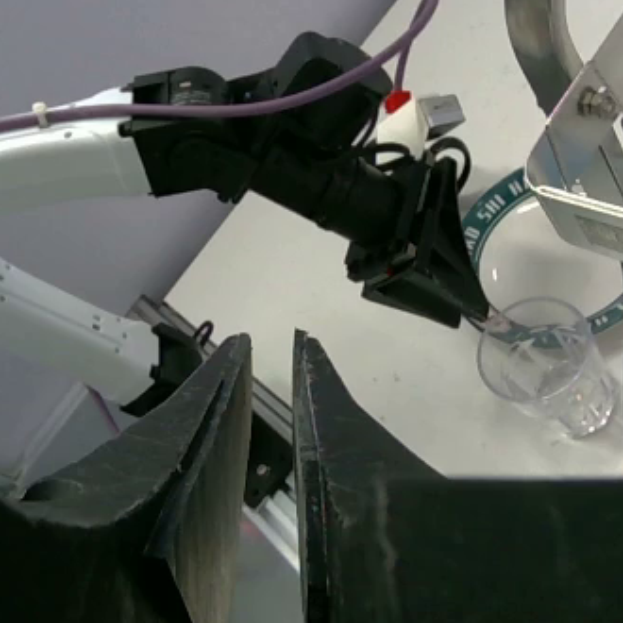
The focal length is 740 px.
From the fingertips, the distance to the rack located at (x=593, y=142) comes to 17 cm.
